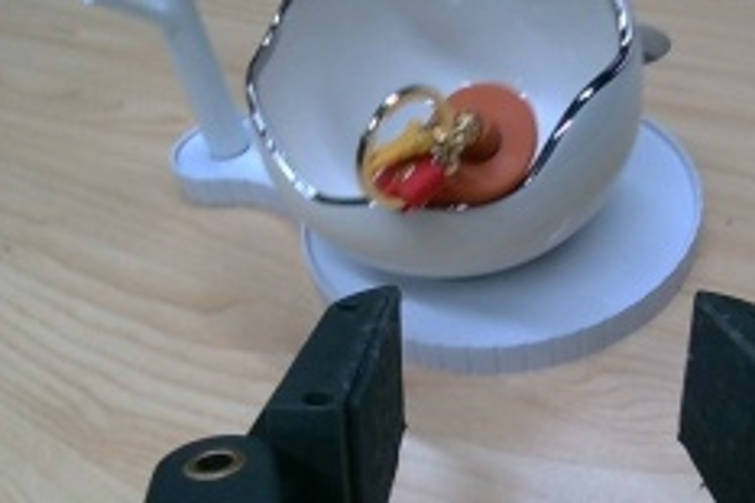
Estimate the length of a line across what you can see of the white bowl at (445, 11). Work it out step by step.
Physical span ~ 12.8 cm
Edges: (251, 105), (639, 105)
Span in the image = 639 - 251 = 388 px
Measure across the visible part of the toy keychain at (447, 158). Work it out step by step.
Physical span ~ 3.1 cm
Edges: (447, 98), (447, 206)
Span in the image = 206 - 98 = 108 px
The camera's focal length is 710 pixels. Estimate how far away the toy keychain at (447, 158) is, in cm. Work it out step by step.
Distance from the camera = focal length * physical span / span in the image = 710 * 3.1 / 108 = 20.4 cm
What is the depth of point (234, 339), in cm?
28.2
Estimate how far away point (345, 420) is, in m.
0.075
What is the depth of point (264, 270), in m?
0.307
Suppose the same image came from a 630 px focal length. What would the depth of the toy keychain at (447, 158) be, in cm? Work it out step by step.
Distance from the camera = focal length * physical span / span in the image = 630 * 3.1 / 108 = 18.1 cm
